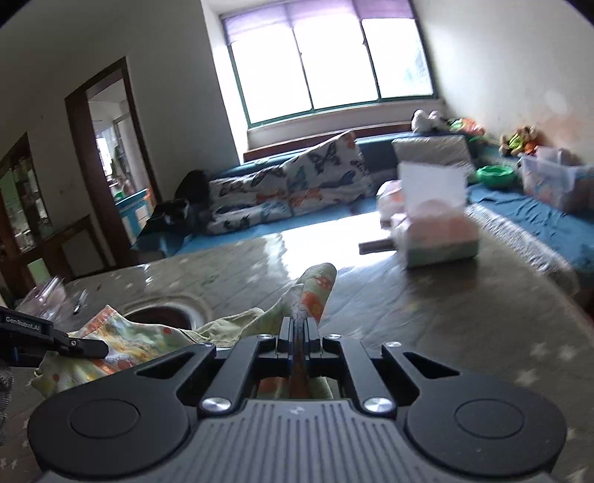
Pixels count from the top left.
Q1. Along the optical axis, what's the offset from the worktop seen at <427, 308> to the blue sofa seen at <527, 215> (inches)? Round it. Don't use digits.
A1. twenty-eight inches

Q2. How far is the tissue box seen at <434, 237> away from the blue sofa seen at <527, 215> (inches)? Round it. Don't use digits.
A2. forty-five inches

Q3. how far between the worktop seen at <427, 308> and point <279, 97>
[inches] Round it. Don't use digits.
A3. one hundred ten inches

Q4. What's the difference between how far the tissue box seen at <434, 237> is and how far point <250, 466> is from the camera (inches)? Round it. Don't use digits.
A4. twelve inches

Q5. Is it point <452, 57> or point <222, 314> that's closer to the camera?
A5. point <222, 314>

